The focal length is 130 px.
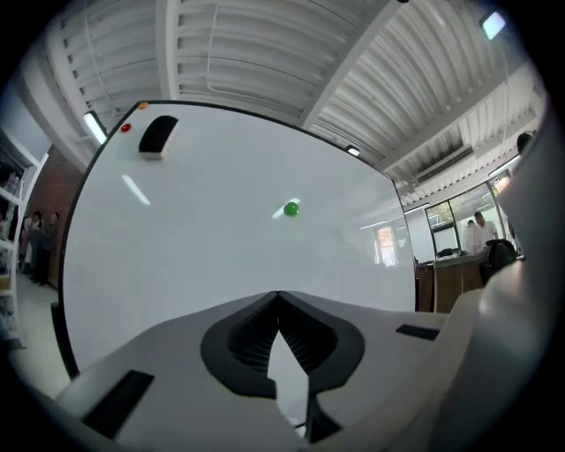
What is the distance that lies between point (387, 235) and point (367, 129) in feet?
6.521

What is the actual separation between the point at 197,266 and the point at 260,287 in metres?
0.110

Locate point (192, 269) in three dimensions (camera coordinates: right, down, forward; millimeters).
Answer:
(-138, 71, 180)

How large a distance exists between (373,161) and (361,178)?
2.490 m

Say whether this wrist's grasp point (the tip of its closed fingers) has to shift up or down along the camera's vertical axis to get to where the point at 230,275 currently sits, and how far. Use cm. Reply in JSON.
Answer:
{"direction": "down", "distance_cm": 3.0}

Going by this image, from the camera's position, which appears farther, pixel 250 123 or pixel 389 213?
pixel 389 213

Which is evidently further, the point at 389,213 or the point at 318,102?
the point at 318,102

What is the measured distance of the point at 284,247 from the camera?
25.3cm

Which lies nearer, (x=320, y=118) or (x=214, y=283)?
(x=214, y=283)

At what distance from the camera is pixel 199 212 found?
0.683ft

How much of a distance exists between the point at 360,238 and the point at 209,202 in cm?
39.3

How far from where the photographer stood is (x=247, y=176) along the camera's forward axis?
265 mm

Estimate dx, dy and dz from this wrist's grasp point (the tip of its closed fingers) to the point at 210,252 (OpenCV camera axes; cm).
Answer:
(-12.3, -0.9, 8.9)

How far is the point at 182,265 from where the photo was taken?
175 mm

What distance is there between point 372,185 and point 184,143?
65.9 cm

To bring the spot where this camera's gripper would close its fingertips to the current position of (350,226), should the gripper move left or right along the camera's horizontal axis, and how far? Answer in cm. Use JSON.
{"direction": "right", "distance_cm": 18.4}

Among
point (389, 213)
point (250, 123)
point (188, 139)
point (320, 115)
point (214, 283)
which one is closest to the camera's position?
point (214, 283)

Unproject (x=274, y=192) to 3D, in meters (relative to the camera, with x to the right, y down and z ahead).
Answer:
(-0.014, -0.070, 0.280)

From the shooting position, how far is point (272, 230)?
0.829 ft

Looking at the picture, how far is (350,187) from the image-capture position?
16.05 inches

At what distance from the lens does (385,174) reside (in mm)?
620

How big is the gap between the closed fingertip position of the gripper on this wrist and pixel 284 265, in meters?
0.135

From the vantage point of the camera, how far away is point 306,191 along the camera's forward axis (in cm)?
31.8

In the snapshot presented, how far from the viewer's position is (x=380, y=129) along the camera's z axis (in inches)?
57.31

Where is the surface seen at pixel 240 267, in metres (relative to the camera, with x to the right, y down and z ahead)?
(-0.068, 0.072, 0.211)

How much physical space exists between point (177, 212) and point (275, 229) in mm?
181

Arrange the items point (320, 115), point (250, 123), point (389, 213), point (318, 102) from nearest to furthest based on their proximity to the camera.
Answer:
point (250, 123) < point (389, 213) < point (318, 102) < point (320, 115)
